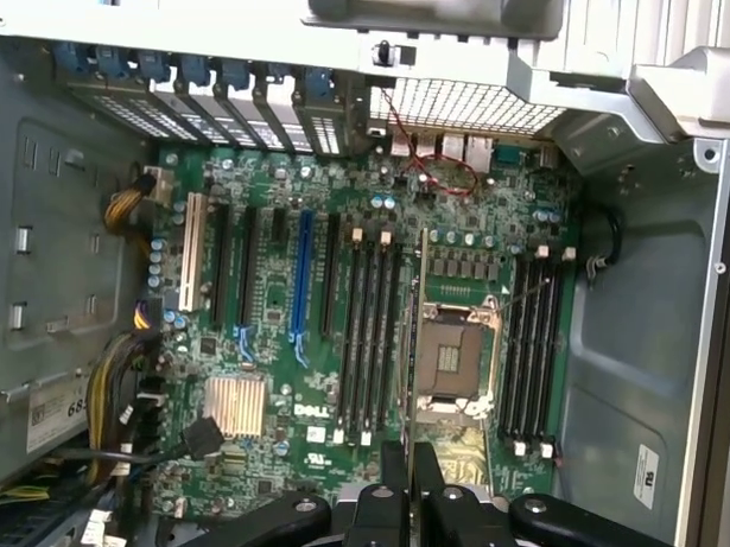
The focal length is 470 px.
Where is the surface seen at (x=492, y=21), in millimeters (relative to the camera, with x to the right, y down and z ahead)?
(100, -197, 365)

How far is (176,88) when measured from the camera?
0.243 metres

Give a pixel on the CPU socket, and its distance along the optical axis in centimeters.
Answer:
(455,352), 35.6 centimeters

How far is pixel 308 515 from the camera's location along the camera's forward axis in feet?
0.293

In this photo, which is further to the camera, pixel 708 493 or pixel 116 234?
pixel 116 234

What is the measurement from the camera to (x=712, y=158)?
0.206 meters

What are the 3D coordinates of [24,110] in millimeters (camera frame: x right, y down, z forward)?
(-162, -77, 223)

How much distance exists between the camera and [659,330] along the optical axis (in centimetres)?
25.1

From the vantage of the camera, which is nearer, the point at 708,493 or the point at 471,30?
the point at 708,493

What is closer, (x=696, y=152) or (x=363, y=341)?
(x=696, y=152)

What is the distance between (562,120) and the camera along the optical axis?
279 millimetres

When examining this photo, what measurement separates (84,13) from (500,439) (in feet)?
1.192

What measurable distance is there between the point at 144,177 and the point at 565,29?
33.8 cm

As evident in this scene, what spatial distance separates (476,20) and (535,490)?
37.1 centimetres

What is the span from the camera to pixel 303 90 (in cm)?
24.1

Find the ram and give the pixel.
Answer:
[417,334]

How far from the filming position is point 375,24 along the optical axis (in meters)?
0.366

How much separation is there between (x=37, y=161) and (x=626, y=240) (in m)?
0.341

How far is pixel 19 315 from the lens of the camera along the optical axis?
23.2cm
